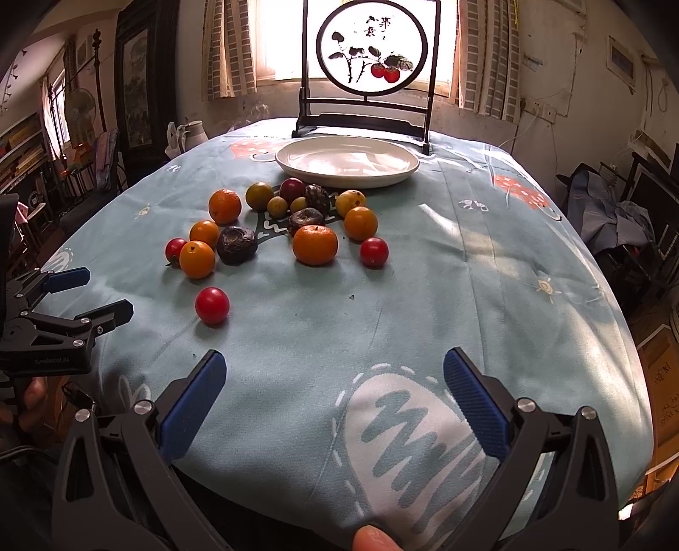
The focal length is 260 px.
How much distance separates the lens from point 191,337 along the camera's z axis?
0.613 ft

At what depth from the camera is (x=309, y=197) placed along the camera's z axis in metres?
0.307

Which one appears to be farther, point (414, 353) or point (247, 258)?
point (247, 258)

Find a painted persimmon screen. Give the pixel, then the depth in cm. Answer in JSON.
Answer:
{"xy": [371, 53], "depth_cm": 48.0}

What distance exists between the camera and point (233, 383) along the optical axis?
0.157 meters

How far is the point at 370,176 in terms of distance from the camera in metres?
0.341

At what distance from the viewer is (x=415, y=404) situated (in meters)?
0.147

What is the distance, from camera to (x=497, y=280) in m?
0.238

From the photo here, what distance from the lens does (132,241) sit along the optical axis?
291mm

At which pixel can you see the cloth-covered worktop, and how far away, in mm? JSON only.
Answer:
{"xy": [424, 276], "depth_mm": 246}

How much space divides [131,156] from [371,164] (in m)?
1.922

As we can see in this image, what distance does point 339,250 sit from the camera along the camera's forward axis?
0.917ft

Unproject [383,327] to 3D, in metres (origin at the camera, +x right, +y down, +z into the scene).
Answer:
(0.037, 0.040, 0.202)

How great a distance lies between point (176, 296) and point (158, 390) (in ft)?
0.345

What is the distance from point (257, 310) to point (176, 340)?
0.076 metres

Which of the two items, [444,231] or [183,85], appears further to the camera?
[183,85]

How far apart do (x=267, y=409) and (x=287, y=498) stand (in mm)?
59

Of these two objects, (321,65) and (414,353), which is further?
(321,65)

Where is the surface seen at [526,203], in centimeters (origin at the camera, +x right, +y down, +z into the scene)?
(35.0, -13.5, 37.6)
